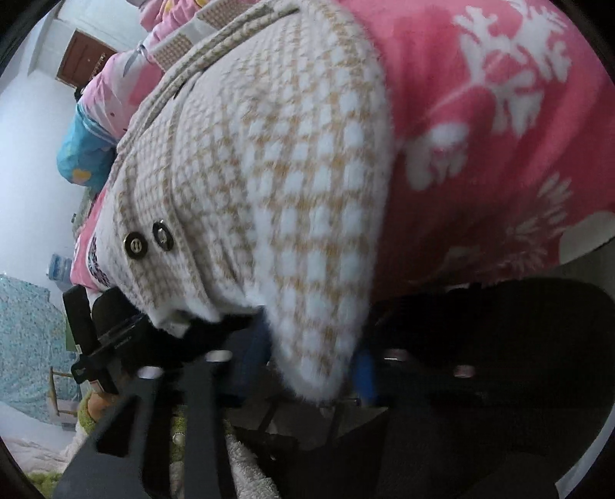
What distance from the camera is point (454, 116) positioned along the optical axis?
0.07 metres

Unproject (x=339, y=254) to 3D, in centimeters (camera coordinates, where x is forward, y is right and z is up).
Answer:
(8.0, 1.1, 0.0)

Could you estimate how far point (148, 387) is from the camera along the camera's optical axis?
63 millimetres

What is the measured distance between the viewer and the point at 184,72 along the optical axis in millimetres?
217

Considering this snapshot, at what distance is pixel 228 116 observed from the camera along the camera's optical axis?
0.380 ft

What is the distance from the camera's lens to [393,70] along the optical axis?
2.84 inches

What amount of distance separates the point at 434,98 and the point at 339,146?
0.05 meters

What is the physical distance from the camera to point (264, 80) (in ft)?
0.34

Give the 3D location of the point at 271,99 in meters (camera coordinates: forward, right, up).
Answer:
(0.095, -0.016, 0.074)

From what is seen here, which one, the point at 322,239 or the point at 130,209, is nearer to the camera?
the point at 322,239

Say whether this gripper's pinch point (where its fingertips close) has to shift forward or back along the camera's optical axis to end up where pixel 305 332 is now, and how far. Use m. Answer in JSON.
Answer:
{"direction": "back", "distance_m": 0.040}

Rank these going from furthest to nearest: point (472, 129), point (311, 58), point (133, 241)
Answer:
point (133, 241) > point (311, 58) > point (472, 129)

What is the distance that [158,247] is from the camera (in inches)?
7.35

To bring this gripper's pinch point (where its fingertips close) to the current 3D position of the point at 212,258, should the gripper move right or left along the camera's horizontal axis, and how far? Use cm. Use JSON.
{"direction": "left", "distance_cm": 6.9}

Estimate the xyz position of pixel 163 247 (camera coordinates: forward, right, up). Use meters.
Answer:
(0.175, -0.121, 0.006)

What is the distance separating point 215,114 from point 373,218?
122mm

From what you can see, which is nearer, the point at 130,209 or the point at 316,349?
the point at 316,349

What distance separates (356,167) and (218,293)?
14.8 centimetres

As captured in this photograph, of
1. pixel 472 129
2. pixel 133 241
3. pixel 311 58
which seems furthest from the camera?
pixel 133 241

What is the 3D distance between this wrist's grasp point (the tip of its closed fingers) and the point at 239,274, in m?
0.06

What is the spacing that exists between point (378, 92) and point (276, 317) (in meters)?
0.10

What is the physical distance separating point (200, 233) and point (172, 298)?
9.4 centimetres

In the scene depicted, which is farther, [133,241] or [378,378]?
[133,241]

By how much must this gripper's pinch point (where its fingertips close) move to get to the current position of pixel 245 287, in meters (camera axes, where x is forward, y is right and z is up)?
(0.030, -0.043, 0.014)

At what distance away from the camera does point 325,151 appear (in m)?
0.08

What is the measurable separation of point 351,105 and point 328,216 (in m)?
0.04

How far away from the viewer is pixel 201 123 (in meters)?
0.13
